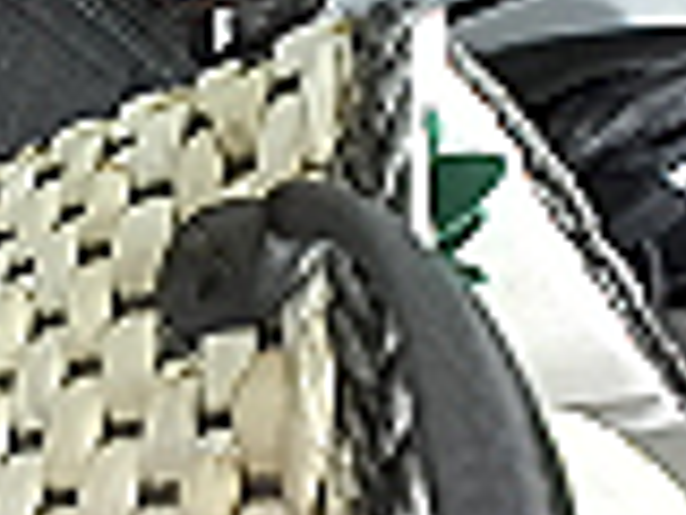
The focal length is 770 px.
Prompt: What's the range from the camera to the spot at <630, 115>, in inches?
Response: Around 48.9 in

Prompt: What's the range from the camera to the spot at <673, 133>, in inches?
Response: Around 50.3 in

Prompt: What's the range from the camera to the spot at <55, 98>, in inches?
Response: Around 46.2 in

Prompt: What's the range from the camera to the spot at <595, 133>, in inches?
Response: Around 48.8 in

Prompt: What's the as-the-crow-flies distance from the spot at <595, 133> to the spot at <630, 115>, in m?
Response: Around 0.056 m

